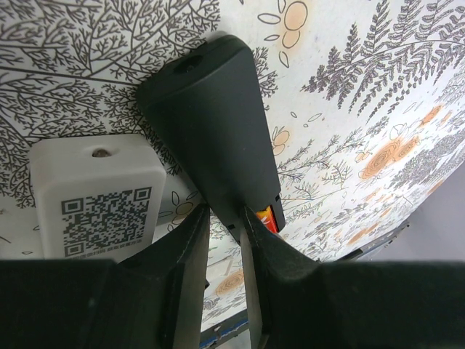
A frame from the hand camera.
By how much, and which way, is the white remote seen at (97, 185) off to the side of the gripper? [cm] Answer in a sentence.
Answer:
The left/right displacement of the white remote seen at (97, 185) relative to the tool tip is 3.4 cm to the left.
